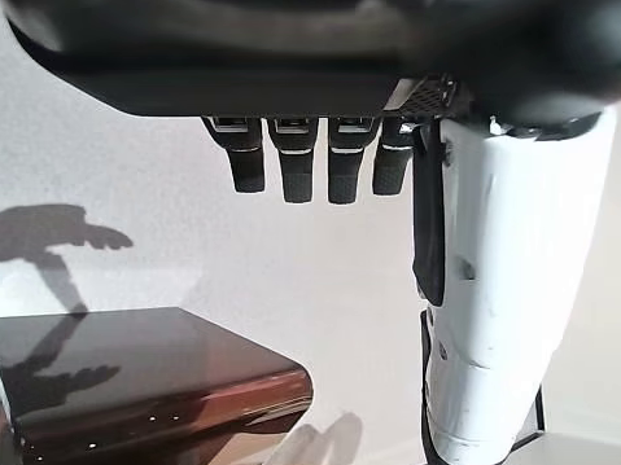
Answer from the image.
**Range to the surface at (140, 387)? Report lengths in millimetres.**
422 mm from the camera.

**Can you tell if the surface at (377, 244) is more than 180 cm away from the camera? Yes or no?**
no

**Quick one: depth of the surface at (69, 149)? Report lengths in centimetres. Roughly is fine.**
That's 69 cm.

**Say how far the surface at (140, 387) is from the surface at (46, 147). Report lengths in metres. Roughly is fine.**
Somewhere around 0.45 m.

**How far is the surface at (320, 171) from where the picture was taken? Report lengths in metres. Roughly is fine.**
Roughly 1.05 m from the viewpoint.

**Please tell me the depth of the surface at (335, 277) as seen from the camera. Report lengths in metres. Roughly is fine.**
The surface at (335, 277) sits about 1.06 m away.

